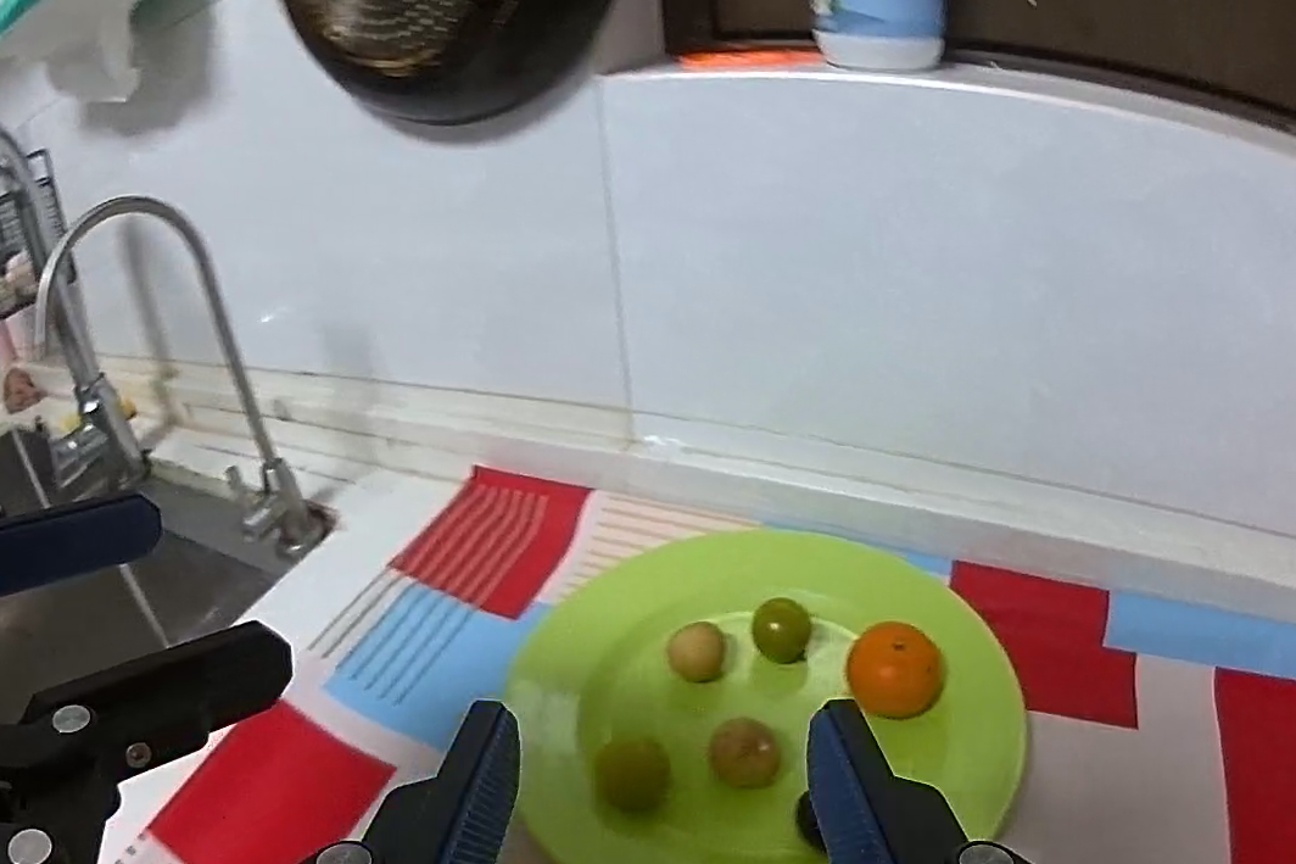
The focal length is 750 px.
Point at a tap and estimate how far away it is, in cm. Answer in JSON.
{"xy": [275, 506], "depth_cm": 44.1}
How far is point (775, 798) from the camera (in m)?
0.276
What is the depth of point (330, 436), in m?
0.519
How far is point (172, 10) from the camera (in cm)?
36.0
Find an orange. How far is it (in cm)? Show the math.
Pixel: (892, 659)
Edge pixels: (885, 717), (904, 625)
Size in pixels = √((904 - 885)² + (717 - 625)²) = 94 px
Actual size ≈ 3.9 cm
Distance from the camera = focal length · actual size / size in pixels = 750 · 3.9 / 94 = 31.1 cm
